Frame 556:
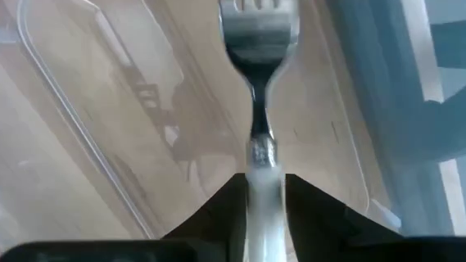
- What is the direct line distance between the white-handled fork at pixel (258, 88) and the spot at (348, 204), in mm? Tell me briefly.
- Roughly 88 mm.
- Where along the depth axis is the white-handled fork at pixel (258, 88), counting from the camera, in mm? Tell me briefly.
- Roughly 91 mm from the viewpoint.
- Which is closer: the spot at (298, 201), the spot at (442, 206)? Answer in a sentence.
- It looks like the spot at (298, 201) is nearer.
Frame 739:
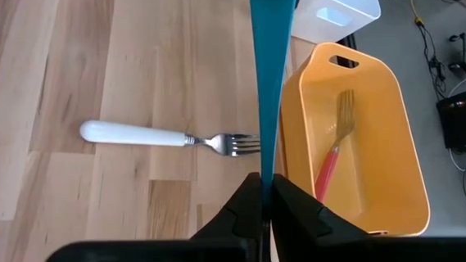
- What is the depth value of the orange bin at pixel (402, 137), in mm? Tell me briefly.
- About 308 mm from the camera.
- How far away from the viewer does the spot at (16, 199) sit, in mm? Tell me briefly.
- Looks like 188 mm.
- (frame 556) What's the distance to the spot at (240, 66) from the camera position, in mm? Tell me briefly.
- 89 mm or so.
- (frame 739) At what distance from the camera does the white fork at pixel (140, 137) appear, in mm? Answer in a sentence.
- I'd say 234 mm.
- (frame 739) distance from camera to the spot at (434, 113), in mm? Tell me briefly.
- Estimated at 2329 mm.
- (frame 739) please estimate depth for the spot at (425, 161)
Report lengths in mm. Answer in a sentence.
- It's 2030 mm away.
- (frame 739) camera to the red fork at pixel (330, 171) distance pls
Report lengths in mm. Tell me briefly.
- Depth: 312 mm.
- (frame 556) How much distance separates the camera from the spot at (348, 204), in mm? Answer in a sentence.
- I'd estimate 138 mm.
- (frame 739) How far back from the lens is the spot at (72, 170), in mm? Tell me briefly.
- Maybe 209 mm.
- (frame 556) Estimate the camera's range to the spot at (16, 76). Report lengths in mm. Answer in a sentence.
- The spot at (16, 76) sits about 117 mm away.
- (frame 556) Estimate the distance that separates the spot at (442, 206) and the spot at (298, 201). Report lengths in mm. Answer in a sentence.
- I get 101 mm.
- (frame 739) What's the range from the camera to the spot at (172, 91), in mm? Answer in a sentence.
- Its depth is about 270 mm.
